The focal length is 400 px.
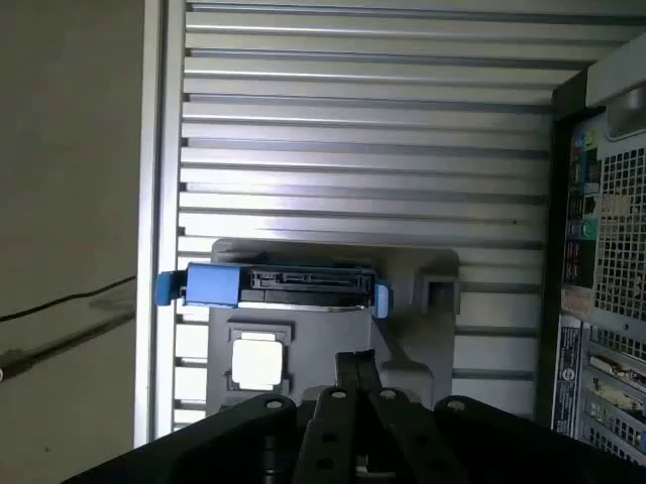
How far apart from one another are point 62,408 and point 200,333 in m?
1.141

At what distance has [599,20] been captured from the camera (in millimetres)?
346

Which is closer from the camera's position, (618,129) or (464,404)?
(464,404)

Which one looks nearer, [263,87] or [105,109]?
[263,87]

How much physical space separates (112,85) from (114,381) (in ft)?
2.892

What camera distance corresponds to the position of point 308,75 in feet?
1.160

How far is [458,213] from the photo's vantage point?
0.353 metres

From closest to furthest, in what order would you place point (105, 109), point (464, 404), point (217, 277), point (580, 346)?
point (464, 404) → point (217, 277) → point (580, 346) → point (105, 109)

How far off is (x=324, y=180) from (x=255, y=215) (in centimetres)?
6.8

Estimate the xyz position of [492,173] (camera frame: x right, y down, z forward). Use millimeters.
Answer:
(150, -65, 352)

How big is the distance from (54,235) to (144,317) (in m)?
1.051

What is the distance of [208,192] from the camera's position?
0.358 m

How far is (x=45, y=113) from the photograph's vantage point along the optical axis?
1.183m

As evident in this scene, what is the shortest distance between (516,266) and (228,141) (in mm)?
279

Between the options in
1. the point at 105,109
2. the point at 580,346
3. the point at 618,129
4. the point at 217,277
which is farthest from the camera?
the point at 105,109

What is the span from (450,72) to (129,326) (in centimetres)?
114.0

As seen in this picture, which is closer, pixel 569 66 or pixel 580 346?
pixel 580 346

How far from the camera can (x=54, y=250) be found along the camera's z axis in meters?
1.186

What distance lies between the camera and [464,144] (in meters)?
0.352

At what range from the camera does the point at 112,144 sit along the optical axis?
3.854ft

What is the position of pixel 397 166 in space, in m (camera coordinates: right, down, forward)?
(0.066, -0.071, 0.353)

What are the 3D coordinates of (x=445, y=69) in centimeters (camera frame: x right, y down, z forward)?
(10.9, -15.8, 35.0)

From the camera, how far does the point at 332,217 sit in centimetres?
35.4
